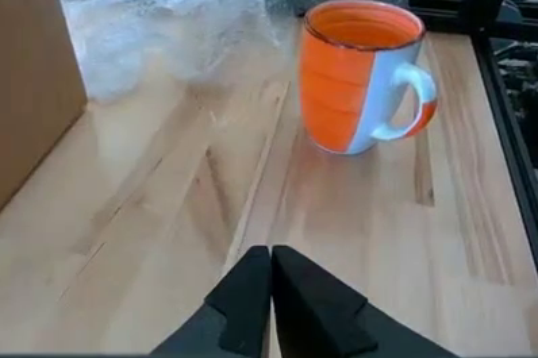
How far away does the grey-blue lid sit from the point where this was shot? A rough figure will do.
Not found
